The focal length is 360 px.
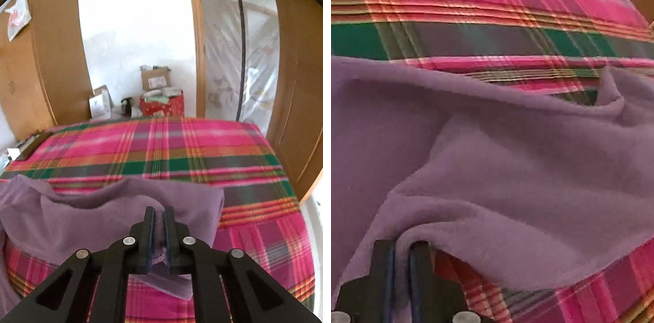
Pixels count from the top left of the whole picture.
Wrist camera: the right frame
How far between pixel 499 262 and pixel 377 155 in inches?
3.05

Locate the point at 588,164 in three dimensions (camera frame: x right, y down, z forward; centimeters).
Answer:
(6.3, 0.2, 22.6)

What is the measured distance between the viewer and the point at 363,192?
0.504 ft

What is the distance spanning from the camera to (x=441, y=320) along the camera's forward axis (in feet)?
0.270

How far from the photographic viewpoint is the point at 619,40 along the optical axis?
0.418 metres

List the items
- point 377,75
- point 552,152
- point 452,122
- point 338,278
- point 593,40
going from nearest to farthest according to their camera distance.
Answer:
point 338,278 → point 377,75 → point 452,122 → point 552,152 → point 593,40

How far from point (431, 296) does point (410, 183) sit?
0.076 meters

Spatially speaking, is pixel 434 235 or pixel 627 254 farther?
pixel 627 254

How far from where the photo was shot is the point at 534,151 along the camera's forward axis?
0.215 metres

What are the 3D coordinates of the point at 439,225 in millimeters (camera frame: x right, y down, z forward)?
(-22, 28, 150)

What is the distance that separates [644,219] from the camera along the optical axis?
9.22 inches

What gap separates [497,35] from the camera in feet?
0.923

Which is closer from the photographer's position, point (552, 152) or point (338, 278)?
point (338, 278)

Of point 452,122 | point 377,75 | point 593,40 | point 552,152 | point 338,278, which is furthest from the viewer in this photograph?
point 593,40

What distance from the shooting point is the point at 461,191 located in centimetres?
17.5

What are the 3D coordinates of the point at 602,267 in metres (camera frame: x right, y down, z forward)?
(0.071, 0.064, 0.207)

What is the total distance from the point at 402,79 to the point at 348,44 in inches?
2.36

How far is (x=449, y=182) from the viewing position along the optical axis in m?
0.173

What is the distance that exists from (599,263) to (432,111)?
0.134 metres

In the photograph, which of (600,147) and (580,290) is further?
(600,147)

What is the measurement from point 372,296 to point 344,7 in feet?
0.675

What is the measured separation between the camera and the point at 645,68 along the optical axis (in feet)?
1.354

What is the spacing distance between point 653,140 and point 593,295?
0.124 metres
